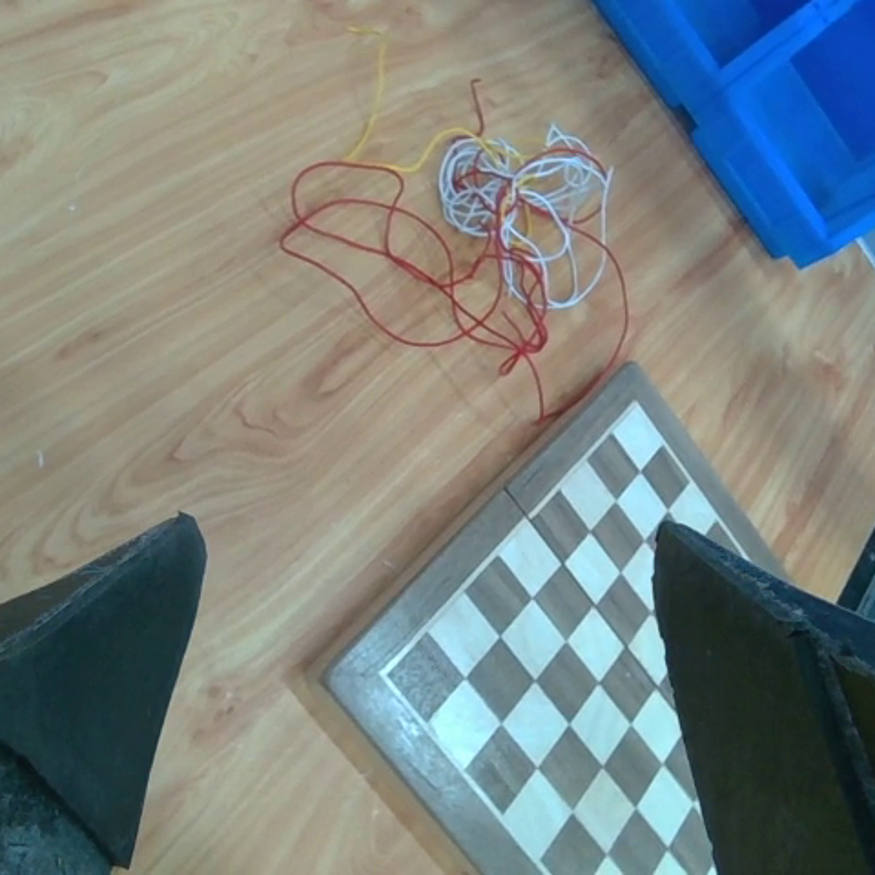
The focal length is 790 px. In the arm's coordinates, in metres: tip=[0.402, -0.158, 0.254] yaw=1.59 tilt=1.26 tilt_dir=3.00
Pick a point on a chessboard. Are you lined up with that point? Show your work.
Chessboard: at (500, 679)
Going straight down, the gripper lands at: (187, 640)
Error right in the image ≈ 0.154 m
Error up in the image ≈ -0.013 m
Image right, in the arm's axes = (cos(yaw), sin(yaw)) = (cos(1.59), sin(1.59)) = (-0.019, 1.000)
Image up, in the arm's axes = (-sin(yaw), cos(yaw)) = (-1.000, -0.019)
Move = error right × image right + error up × image up = 0.154 × (-0.019, 1.000) + (-0.013) × (-1.000, -0.019) = (0.010, 0.154) m
New position = tip + move = (0.402, -0.158) + (0.010, 0.154) = (0.412, -0.004) m
Distance to move = √(0.010² + 0.154²) = 0.154 m
Lined up (within 0.02 m)? 0.154 ≥ 0.02, so no
